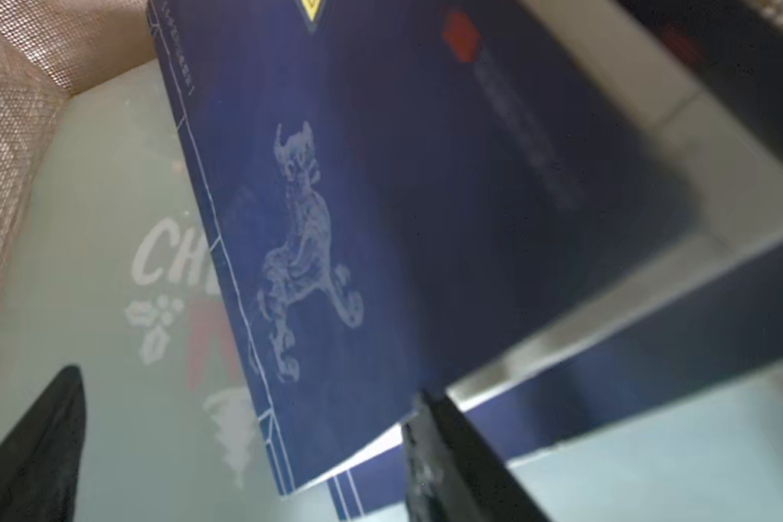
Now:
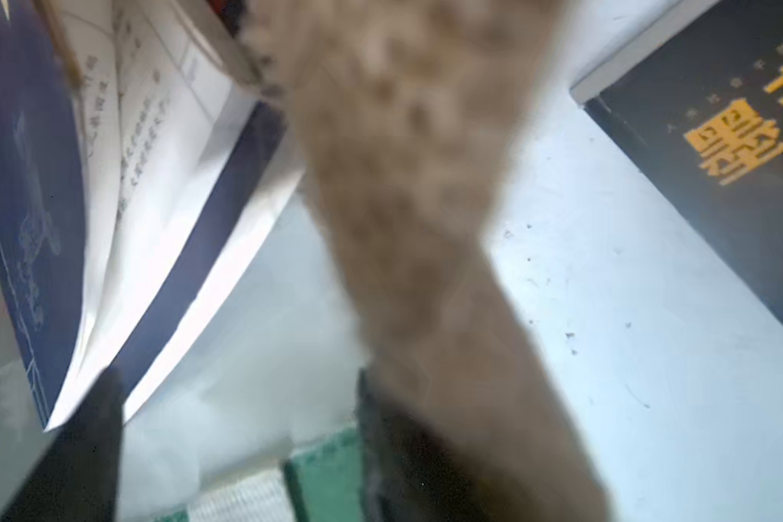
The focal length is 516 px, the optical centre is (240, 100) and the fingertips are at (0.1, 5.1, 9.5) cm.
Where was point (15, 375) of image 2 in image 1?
[234, 407]
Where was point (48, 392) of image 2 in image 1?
[296, 460]
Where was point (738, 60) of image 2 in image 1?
out of view
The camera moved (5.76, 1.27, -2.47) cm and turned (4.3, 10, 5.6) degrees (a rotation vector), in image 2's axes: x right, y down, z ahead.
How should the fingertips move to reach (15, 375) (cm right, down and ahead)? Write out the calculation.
Same point in image 1: (234, 407)
Lens distortion: small
With the camera's turn undone = (234, 407) rotated by (-4.3, -10, -5.6) degrees = (175, 470)
Parallax in x = 175 - 15 = 160 px
Pixels from centre = 175 - 240 = -65 px
Depth = (focal length · move right - pixels from centre · move ahead) / parallax = (516 · 5.76 - (-65) · (-2.47)) / 160 = (2972.16 - 160.55) / 160 = 2811.61 / 160 = 17.6 cm
Right of the camera ≈ -7.7 cm
Down from the camera ≈ 8.8 cm
Offset = (right, down, depth) - fingertips = (-7.7, 8.8, 17.6) - (0.1, 5.1, 9.5) = (-7.8, 3.7, 8.1) cm
Is that point where the fingertips would close? no
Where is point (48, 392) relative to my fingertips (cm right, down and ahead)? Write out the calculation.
Same point in image 1: (296, 460)
Lens distortion: small
With the camera's turn undone = (296, 460) rotated by (-4.3, -10, -5.6) degrees = (245, 514)
Parallax in x = 245 - 48 = 197 px
Pixels from centre = 245 - 240 = 5 px
Depth = (focal length · move right - pixels from centre · move ahead) / parallax = (516 · 5.76 - 5 · (-2.47)) / 197 = (2972.16 - (-12.35)) / 197 = 2984.51 / 197 = 15.1 cm
Right of the camera ≈ -5.6 cm
Down from the camera ≈ 8.0 cm
Offset = (right, down, depth) - fingertips = (-5.6, 8.0, 15.1) - (0.1, 5.1, 9.5) = (-5.7, 2.9, 5.6) cm
Is that point where the fingertips would close? no
